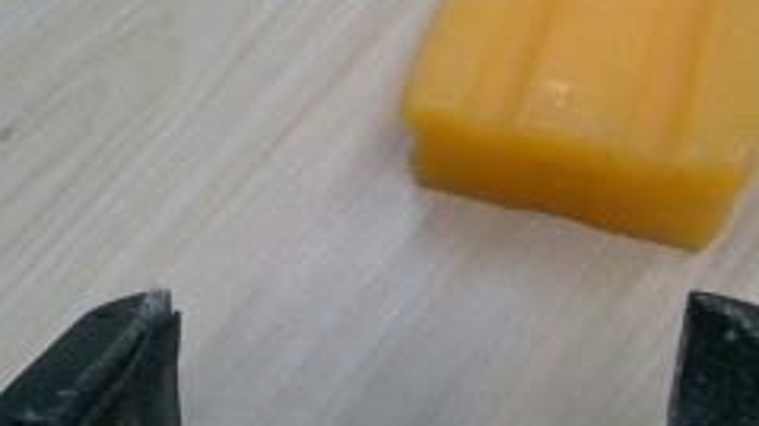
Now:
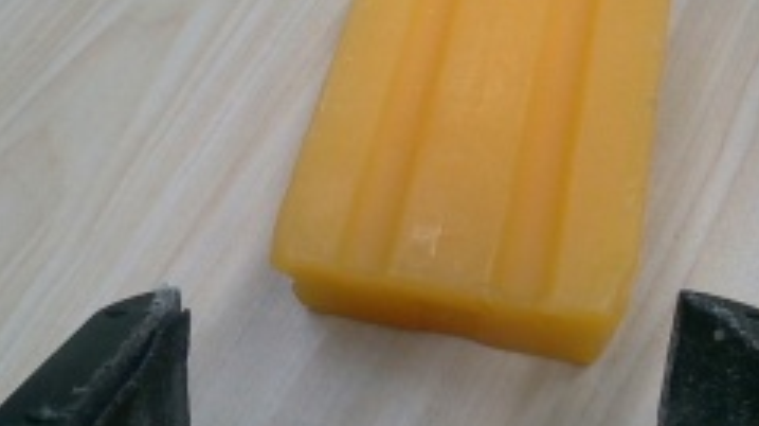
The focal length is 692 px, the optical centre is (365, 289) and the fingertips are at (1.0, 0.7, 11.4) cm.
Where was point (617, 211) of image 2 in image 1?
[752, 78]
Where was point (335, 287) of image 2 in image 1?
[457, 139]
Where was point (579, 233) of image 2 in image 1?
[712, 95]
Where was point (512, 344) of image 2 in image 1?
[622, 225]
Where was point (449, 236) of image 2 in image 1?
[579, 92]
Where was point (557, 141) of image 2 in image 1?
[692, 17]
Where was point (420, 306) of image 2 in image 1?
[538, 167]
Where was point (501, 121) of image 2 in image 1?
out of view
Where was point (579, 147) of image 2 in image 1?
[715, 22]
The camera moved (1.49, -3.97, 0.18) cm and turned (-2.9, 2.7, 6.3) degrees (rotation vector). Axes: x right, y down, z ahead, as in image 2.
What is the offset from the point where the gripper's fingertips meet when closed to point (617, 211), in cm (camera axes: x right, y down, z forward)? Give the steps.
Match in image 1: (752, 78)
Lens distortion: small
Without the rotation = (752, 78) rotated by (2.9, -2.7, -6.3) degrees = (690, 5)
Shift in y = 5 - 211 = -206 px
Pixels from centre = 5 - 289 = -284 px
Depth = (focal length · move down - pixels from centre · move ahead) / shift = (692 · (-3.97) - (-284) · 0.18) / (-206) = (-2747.24 - (-51.12)) / (-206) = -2696.12 / (-206) = 13.1 cm
Right of the camera = (x - centre x) · depth / focal length = (617 - 365) · 13.1 / 692 = 4.8 cm
Down from the camera = (y - centre y) · depth / focal length = (211 - 289) · 13.1 / 692 = -1.5 cm
Offset = (right, down, depth) - fingertips = (4.8, -1.5, 13.1) - (1.0, 0.7, 11.4) = (3.8, -2.2, 1.7) cm
Between the fingers? no
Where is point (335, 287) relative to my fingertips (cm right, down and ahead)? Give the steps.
Match in image 1: (457, 139)
Lens distortion: small
Without the rotation = (457, 139) rotated by (2.9, -2.7, -6.3) degrees = (406, 95)
Shift in y = 95 - 287 = -192 px
Pixels from centre = 95 - 289 = -194 px
Depth = (focal length · move down - pixels from centre · move ahead) / shift = (692 · (-3.97) - (-194) · 0.18) / (-192) = (-2747.24 - (-34.92)) / (-192) = -2712.32 / (-192) = 14.1 cm
Right of the camera = (x - centre x) · depth / focal length = (335 - 365) · 14.1 / 692 = -0.6 cm
Down from the camera = (y - centre y) · depth / focal length = (287 - 289) · 14.1 / 692 = 0.0 cm
Offset = (right, down, depth) - fingertips = (-0.6, 0.0, 14.1) - (1.0, 0.7, 11.4) = (-1.6, -0.7, 2.7) cm
Between the fingers? no
